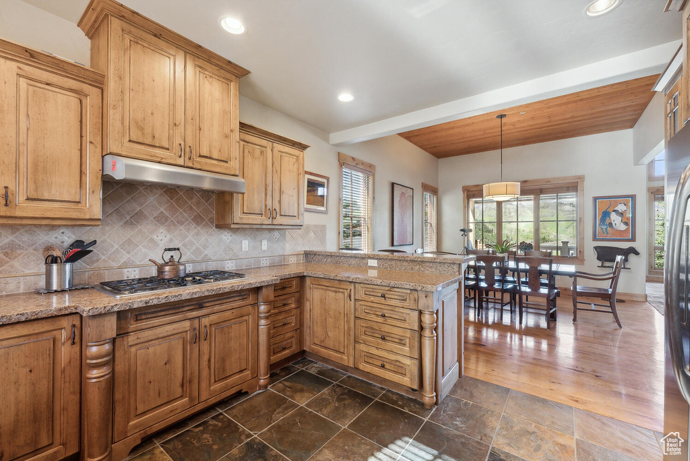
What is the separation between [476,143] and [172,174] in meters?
5.92

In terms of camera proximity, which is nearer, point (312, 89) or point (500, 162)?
point (312, 89)

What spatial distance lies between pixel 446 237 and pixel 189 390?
21.6ft

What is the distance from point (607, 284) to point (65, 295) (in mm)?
7823

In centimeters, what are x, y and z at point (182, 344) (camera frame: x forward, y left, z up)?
(191, 106, -74)

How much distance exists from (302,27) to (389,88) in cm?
113

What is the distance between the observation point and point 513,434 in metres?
1.87

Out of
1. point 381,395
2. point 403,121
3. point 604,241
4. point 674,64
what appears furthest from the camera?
point 604,241

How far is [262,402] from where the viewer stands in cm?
221

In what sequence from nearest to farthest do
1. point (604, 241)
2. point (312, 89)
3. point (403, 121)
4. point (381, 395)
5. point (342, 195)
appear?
point (381, 395) → point (312, 89) → point (403, 121) → point (342, 195) → point (604, 241)

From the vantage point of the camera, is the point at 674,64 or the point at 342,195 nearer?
the point at 674,64

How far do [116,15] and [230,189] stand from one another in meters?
1.27

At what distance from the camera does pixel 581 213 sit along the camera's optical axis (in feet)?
19.3

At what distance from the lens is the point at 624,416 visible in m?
2.03

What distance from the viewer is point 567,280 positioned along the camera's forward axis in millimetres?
6094

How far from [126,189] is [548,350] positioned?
4286 millimetres

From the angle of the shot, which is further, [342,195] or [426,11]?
[342,195]

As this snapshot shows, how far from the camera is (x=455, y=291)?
8.22 ft

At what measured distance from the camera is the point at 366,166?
4.84 metres

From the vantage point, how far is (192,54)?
224 centimetres

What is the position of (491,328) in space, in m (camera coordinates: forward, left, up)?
(3.88, -1.94, -1.30)

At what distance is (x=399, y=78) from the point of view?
106 inches

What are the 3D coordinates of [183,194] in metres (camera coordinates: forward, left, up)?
(2.58, 1.42, 0.32)
